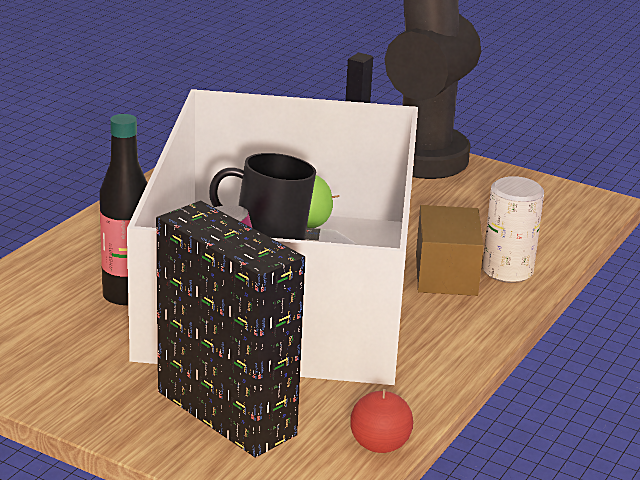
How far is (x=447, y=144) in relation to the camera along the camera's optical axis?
2.089m

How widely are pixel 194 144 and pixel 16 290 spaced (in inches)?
12.80

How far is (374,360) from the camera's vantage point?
5.198ft

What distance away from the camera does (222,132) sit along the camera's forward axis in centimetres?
190.5

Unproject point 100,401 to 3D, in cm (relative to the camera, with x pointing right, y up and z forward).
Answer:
(-23.7, -17.4, 154.4)

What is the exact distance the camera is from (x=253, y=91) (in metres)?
4.132

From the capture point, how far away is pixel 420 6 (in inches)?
78.12

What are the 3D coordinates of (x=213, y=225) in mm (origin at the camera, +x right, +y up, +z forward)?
(-108, 15, 1451)

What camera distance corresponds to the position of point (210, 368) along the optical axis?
1476mm

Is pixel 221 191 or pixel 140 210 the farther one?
pixel 221 191

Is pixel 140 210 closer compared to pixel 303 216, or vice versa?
pixel 140 210

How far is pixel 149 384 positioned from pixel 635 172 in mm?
2431

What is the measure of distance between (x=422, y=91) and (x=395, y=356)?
55.7 centimetres

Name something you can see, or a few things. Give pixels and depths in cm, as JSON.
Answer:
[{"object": "box", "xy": [449, 250], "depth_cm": 175.1}]

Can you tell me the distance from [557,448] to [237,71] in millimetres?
1956

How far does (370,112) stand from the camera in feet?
6.141

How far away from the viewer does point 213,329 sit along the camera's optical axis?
4.757 feet
